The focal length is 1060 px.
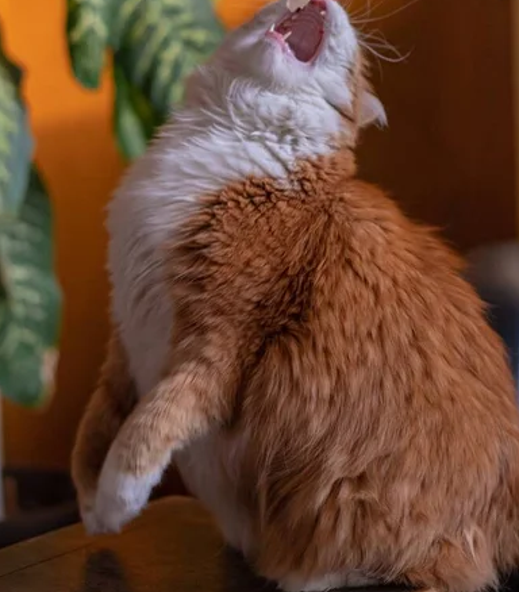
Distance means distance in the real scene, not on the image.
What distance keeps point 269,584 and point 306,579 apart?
1.7 inches

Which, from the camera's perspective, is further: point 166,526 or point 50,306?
point 50,306

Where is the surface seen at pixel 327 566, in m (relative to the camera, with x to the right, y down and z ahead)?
(0.05, 0.21, 0.83)

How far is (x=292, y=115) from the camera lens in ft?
2.90

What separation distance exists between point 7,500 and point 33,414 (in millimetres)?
383

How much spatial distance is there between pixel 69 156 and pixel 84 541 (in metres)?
1.20

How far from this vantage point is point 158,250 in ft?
2.86

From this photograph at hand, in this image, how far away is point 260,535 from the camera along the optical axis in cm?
87

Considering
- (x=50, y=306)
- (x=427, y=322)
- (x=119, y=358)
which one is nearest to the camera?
(x=427, y=322)

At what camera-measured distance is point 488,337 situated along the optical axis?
91 centimetres

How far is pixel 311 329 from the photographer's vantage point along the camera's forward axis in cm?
83

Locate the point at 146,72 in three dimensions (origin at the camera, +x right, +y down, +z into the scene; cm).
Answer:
(-16, -31, 148)

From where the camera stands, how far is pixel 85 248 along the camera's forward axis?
2125mm

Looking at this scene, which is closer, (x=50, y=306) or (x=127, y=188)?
(x=127, y=188)

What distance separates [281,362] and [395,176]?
114 cm

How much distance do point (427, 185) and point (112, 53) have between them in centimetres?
65

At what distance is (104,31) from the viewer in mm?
1393

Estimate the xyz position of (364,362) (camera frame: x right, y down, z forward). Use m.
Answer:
(0.08, 0.05, 0.83)

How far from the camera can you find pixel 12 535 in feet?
4.72

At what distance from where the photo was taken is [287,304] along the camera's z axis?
0.84 metres

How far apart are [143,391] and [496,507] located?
313 mm

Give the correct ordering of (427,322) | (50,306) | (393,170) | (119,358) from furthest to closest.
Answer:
(393,170) > (50,306) > (119,358) > (427,322)

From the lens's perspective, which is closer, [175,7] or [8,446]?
[175,7]
